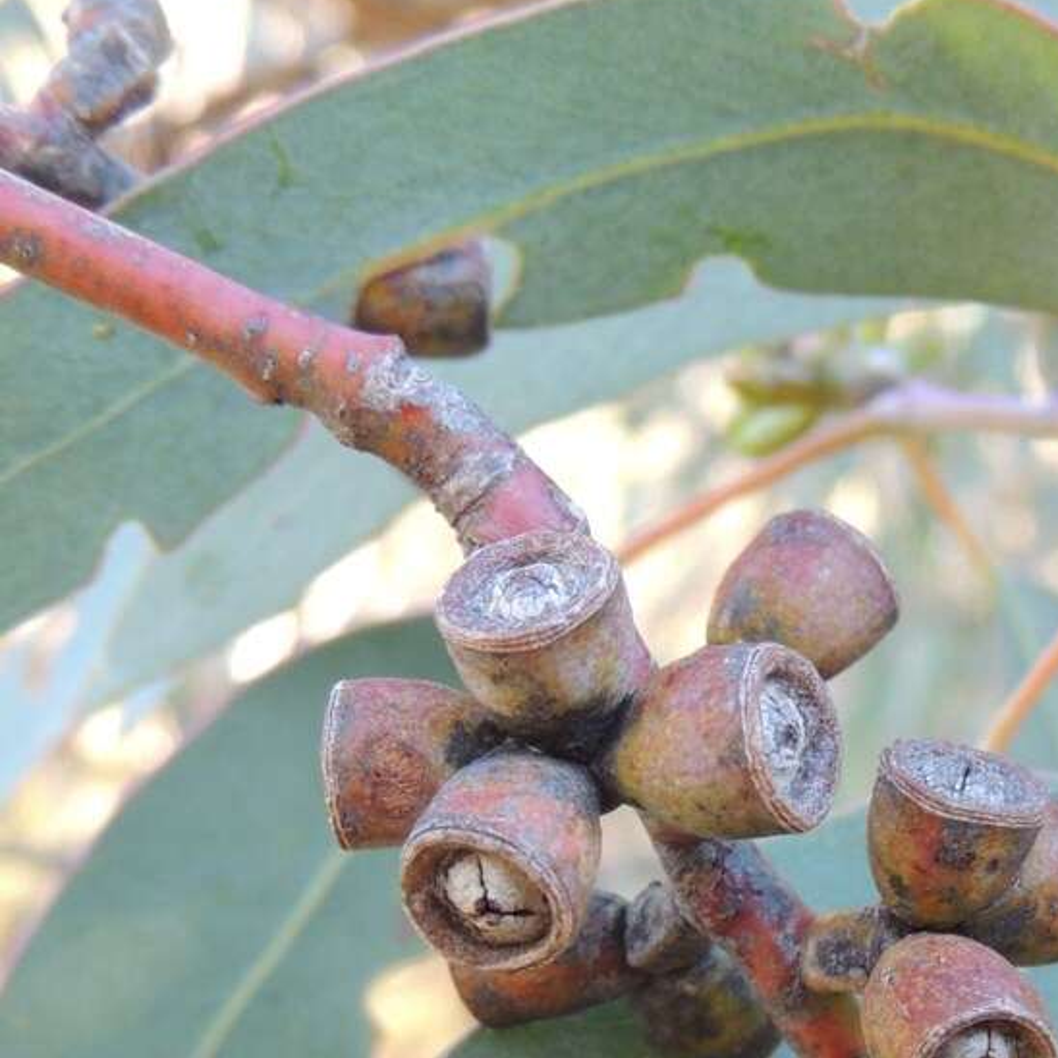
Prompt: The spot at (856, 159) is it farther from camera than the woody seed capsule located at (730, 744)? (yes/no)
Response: Yes.

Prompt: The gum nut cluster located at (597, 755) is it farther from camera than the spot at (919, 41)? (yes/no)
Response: No.

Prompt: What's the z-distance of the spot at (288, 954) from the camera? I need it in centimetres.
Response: 19.5 cm.

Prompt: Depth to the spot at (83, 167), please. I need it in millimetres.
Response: 149 mm.

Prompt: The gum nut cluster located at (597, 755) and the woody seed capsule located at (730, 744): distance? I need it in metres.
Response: 0.008 m.

